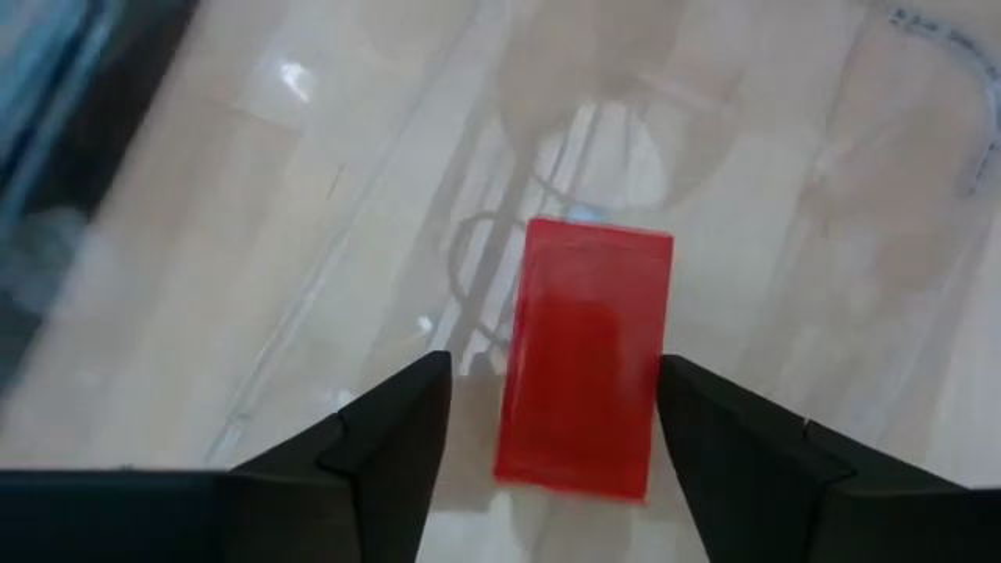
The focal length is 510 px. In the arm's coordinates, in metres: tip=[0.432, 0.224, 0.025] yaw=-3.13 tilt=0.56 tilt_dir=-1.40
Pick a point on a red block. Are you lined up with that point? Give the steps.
Red block: at (584, 358)
Where the gripper would land: (552, 375)
Error right in the image ≈ 0.008 m
Error up in the image ≈ 0.003 m
Image right, in the arm's axes = (cos(yaw), sin(yaw)) = (cos(-3.13), sin(-3.13)) = (-1.000, -0.012)
Image up, in the arm's axes = (-sin(yaw), cos(yaw)) = (0.012, -1.000)
Move = error right × image right + error up × image up = 0.008 × (-1.000, -0.012) + 0.003 × (0.012, -1.000) = (-0.008, -0.003) m
Target = tip + move = (0.432, 0.224) + (-0.008, -0.003) = (0.424, 0.221) m
Length of the move = √((-0.008)² + (-0.003)²) = 0.009 m
Lined up (within 0.02 m)? 0.009 < 0.02, so yes
